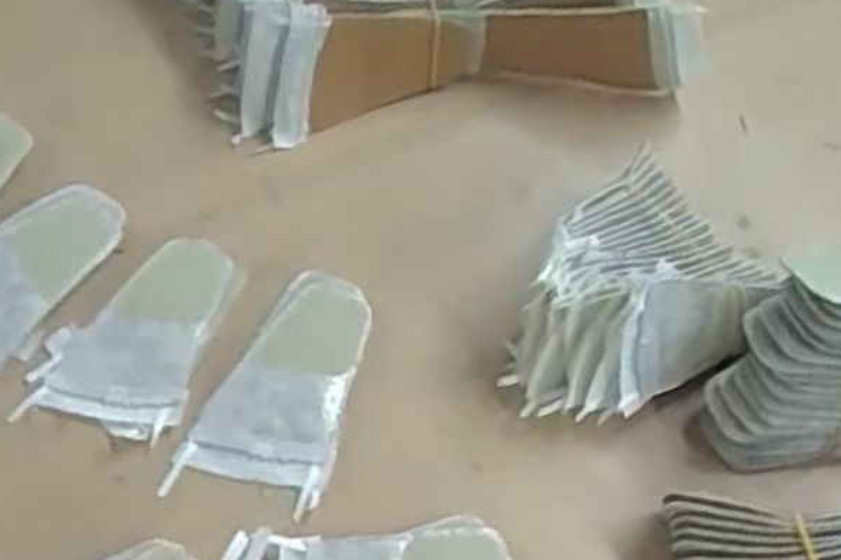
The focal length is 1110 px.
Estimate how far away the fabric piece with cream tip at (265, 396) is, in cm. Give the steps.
Opposite edges: (356, 288), (159, 496)
Physical size ≈ 12.3 cm
Size in pixels = √((356 − 159)² + (496 − 288)²) = 286 px
Depth = focal length × physical size / size in pixels = 1110 × 12.3 / 286 = 47.7 cm
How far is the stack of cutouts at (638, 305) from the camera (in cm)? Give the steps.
Opposite edges: (701, 218), (525, 417)
Physical size ≈ 11.1 cm
Size in pixels = √((701 − 525)² + (417 − 218)²) = 266 px
Depth = focal length × physical size / size in pixels = 1110 × 11.1 / 266 = 46.3 cm
